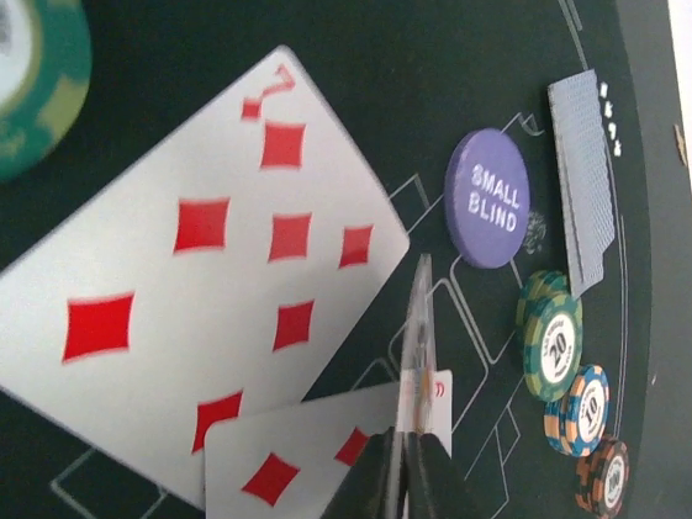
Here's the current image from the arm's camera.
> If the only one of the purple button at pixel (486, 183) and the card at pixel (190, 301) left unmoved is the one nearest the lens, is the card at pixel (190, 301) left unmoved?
yes
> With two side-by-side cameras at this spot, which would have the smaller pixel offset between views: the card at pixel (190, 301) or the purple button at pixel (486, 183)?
the purple button
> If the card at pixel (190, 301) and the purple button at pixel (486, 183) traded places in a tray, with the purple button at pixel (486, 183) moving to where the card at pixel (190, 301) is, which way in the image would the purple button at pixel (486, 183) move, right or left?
left
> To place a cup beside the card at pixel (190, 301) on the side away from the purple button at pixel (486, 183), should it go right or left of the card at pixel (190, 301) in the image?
left
